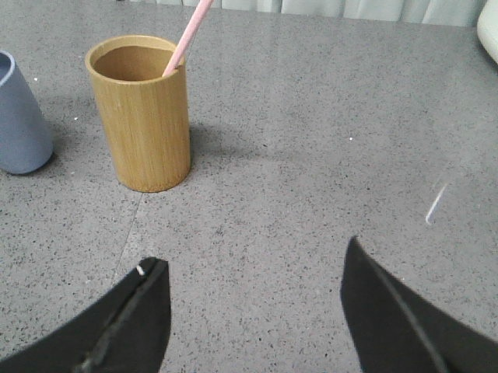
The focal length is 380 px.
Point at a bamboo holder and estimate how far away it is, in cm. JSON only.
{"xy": [144, 117], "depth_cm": 32.6}
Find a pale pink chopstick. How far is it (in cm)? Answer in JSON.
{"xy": [187, 36], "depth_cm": 29.5}
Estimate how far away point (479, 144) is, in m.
0.475
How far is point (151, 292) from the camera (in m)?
0.097
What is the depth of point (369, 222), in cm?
38.4
